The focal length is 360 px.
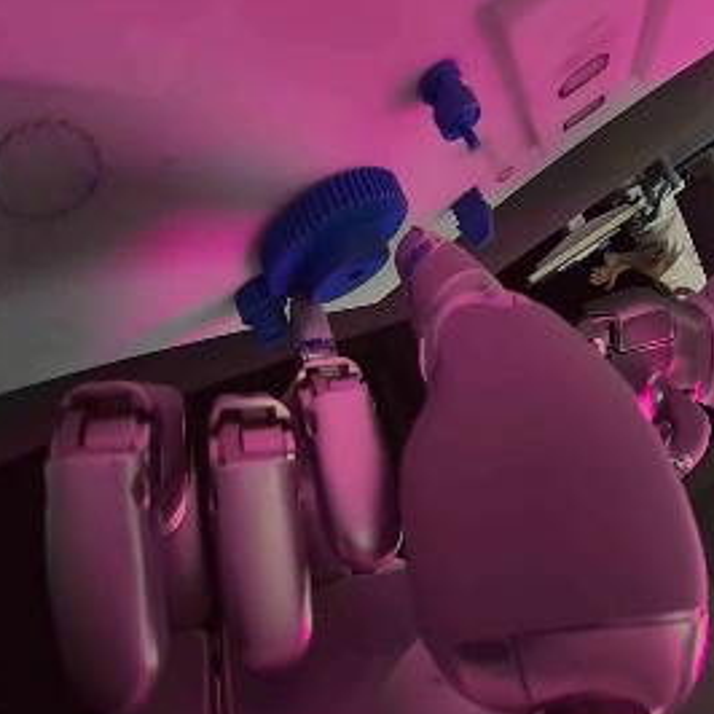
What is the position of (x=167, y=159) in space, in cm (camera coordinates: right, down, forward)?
(-4.5, -3.6, 7.5)

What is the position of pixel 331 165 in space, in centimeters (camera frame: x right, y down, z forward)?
(-0.9, -5.0, 11.2)

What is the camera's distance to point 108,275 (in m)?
0.095

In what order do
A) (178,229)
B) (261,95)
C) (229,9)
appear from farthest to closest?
(178,229)
(261,95)
(229,9)

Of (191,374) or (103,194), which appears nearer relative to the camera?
(103,194)

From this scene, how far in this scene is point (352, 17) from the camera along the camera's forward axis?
0.065m

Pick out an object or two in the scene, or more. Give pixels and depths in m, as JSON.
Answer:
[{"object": "small knobbed pin", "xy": [449, 100], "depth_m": 0.092}]

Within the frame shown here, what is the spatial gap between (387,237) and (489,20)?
0.079 m

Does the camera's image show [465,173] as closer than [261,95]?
No

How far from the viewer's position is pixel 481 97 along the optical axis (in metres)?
0.112

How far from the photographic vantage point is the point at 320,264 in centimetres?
13.3

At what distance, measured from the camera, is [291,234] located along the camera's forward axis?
0.121 m

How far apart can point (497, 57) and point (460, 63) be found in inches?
0.61

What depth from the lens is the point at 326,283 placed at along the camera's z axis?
0.451 ft

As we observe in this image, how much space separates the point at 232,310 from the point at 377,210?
8.0 centimetres

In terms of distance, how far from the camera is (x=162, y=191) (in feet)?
0.270

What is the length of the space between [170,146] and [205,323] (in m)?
0.097

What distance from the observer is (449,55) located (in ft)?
0.290
